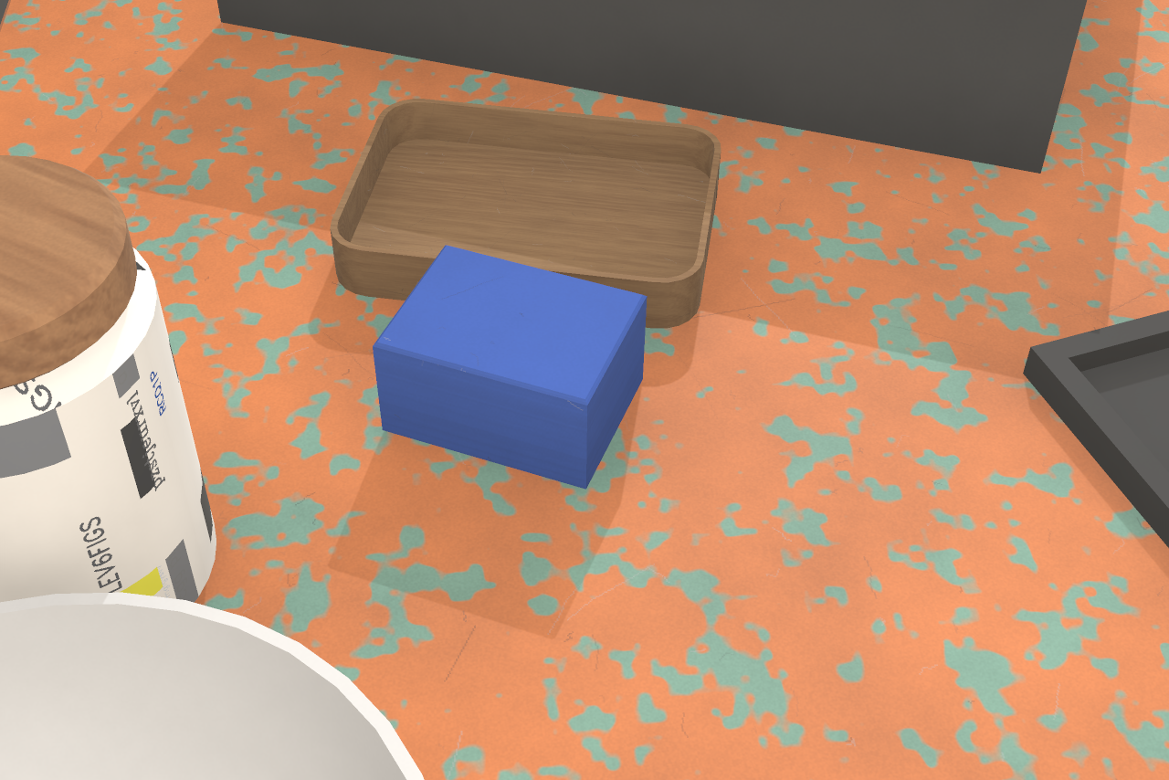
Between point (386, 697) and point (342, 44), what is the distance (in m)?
0.286

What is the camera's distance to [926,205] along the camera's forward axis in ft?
1.600

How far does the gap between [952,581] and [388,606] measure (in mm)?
139

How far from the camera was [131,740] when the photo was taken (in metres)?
0.321

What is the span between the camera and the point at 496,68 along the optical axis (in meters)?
0.540

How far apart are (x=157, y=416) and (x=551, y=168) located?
20.4 centimetres

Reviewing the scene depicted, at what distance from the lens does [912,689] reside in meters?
0.354

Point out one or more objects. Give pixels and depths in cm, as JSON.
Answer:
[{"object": "tray", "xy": [531, 200], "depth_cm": 48.3}]

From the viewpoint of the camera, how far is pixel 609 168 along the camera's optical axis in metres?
0.496

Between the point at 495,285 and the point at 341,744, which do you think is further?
the point at 495,285

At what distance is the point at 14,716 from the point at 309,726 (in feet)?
0.213

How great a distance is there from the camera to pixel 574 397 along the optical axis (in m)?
0.376

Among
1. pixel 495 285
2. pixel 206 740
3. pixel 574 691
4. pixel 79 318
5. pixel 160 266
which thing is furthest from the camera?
pixel 160 266

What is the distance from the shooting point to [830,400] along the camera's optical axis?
42.3 centimetres

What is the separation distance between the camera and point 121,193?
48.9cm

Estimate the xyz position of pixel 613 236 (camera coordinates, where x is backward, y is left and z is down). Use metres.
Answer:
(-0.470, -0.009, -0.048)

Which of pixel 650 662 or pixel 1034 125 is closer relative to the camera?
pixel 650 662

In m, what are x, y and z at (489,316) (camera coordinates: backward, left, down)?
(-0.398, 0.025, -0.019)
